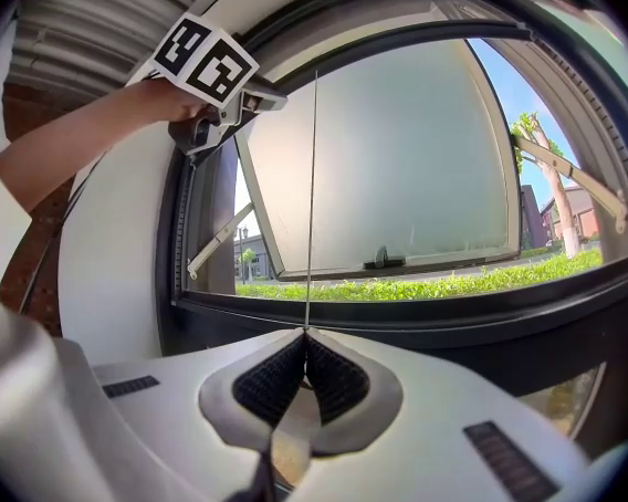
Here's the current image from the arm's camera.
Operator: What is the direct line distance between the spot at pixel [175, 252] and the spot at pixel [255, 189]?
(1) 19.8 centimeters (2) 62.0 centimeters (3) 109.5 centimeters (4) 35.1 centimeters
Robot: 4
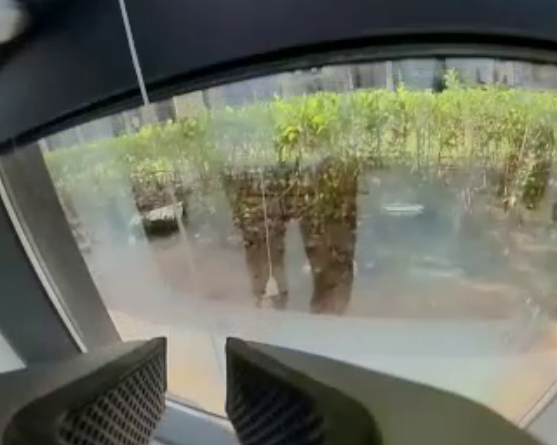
Operator: What is the direct line distance between the spot at pixel [368, 25] and the spot at pixel [4, 325]?
(1) 61.9 centimeters (2) 42.3 centimeters (3) 28.9 centimeters
Robot: 1
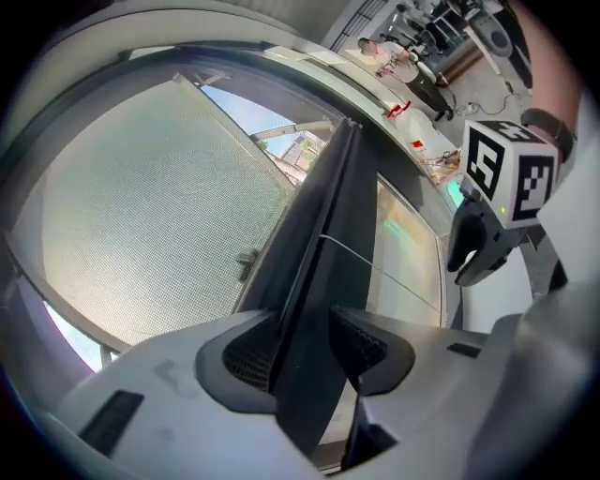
Operator: What is the direct line distance between the spot at pixel [199, 134] and the spot at pixel [187, 165]?
(1) 30.6 centimeters (2) 20.4 centimeters (3) 13.6 centimeters
Robot: 3
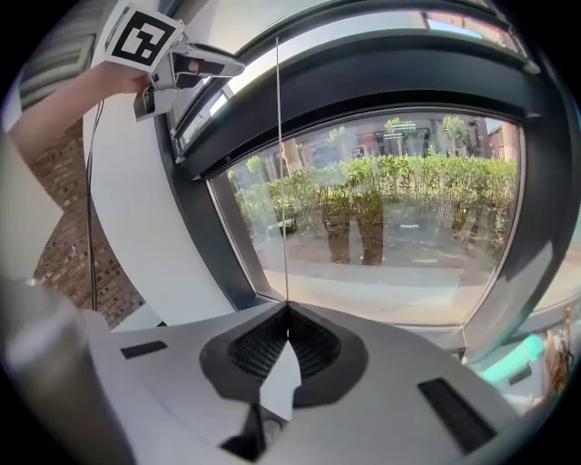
Operator: What is the direct line distance between the spot at pixel [229, 206] and the spot at pixel [245, 155]?
(1) 68.4 centimeters (2) 25.5 centimeters (3) 41.7 centimeters
Robot: 2
